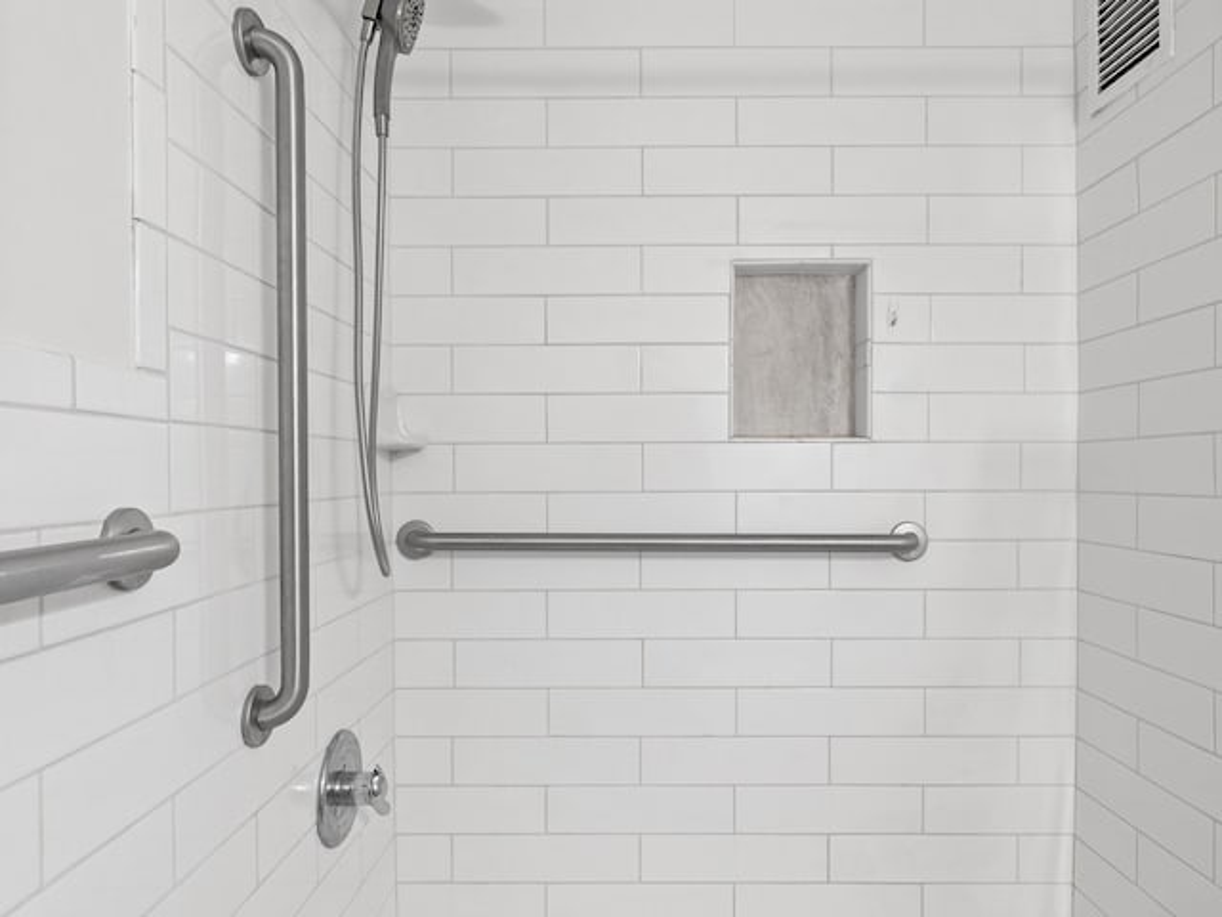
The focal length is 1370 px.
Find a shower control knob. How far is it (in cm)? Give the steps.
Position in the image: (348, 789)
Endpoints: (338, 845), (354, 736)
Span in pixels = sqrt((354 - 338)**2 + (845 - 736)**2) = 110 px
Real span ~ 18.1 cm
Depth = focal length * real span / span in pixels = 1370 * 18.1 / 110 = 225.4 cm
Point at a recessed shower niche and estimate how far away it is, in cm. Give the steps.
Position in the image: (800, 350)
Endpoints: (797, 438), (804, 262)
Span in pixels = sqrt((804 - 797)**2 + (438 - 262)**2) = 176 px
Real span ~ 34.9 cm
Depth = focal length * real span / span in pixels = 1370 * 34.9 / 176 = 271.7 cm
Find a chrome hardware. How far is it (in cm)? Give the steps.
Position in the image: (291, 375)
Endpoints: (256, 14), (291, 719)
Span in pixels = sqrt((291 - 256)**2 + (719 - 14)**2) = 706 px
Real span ~ 99.6 cm
Depth = focal length * real span / span in pixels = 1370 * 99.6 / 706 = 193.3 cm
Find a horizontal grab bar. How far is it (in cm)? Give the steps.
Position in the image: (667, 543)
Endpoints: (396, 539), (927, 543)
Span in pixels = sqrt((927 - 396)**2 + (543 - 539)**2) = 531 px
Real span ~ 100.0 cm
Depth = focal length * real span / span in pixels = 1370 * 100.0 / 531 = 258.0 cm
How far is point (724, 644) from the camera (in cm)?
266.5
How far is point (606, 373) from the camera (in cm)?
265.6
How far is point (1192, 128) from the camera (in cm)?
226.1
